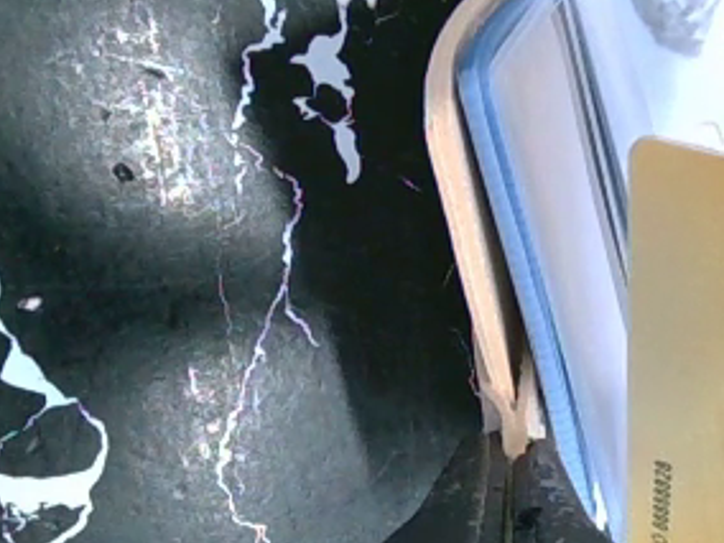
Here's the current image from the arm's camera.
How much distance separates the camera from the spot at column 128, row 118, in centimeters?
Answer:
17.1
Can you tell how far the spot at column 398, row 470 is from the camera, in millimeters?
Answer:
206
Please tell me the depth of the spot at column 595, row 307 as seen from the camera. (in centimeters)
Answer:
17.5
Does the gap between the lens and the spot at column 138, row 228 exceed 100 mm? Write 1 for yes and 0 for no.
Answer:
1
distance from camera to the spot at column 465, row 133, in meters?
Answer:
0.145
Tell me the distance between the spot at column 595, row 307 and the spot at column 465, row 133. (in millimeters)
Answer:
48
